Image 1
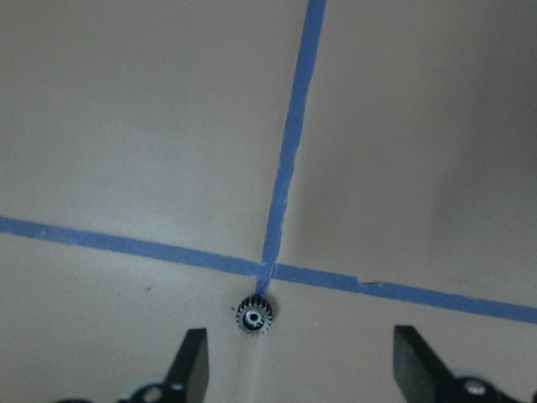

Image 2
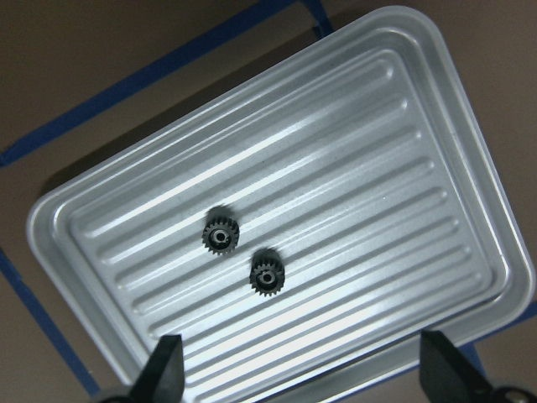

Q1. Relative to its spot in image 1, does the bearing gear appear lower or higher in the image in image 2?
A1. higher

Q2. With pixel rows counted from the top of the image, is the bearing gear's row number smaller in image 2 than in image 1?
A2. yes

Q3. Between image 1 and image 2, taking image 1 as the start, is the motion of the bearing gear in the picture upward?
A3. yes

